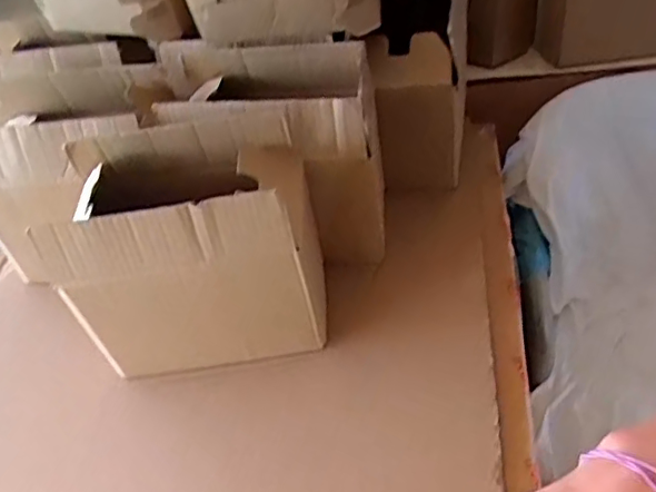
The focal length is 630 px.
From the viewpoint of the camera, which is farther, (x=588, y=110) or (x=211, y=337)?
(x=588, y=110)

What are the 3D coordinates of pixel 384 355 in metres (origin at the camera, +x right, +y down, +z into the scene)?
(0.059, 0.115, 0.661)

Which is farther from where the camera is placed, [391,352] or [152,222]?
[391,352]

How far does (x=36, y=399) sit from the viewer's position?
0.697 metres

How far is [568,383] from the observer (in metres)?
0.893

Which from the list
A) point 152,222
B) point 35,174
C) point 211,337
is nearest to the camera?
point 152,222

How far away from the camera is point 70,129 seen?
0.653 meters

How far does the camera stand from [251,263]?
0.561 m

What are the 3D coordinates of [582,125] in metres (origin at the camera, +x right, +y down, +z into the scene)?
(0.394, -0.187, 0.972)

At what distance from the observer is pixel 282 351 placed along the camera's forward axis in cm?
65.0

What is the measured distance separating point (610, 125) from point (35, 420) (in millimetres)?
918

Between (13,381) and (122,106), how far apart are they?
344 millimetres

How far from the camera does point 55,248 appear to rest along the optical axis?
0.541m

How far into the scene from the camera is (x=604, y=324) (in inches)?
40.80

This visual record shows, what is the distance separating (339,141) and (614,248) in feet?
1.984

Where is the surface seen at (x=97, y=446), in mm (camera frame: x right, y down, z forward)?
(-239, 208, 651)

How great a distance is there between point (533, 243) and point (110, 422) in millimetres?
658

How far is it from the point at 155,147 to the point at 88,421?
0.299 metres

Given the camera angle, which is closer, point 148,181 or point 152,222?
point 152,222

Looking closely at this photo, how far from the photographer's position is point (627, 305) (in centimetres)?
105.1

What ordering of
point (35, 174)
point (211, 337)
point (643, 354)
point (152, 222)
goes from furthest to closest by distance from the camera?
1. point (643, 354)
2. point (35, 174)
3. point (211, 337)
4. point (152, 222)

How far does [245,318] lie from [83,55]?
0.425 meters

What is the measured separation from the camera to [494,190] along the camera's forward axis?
2.747 feet
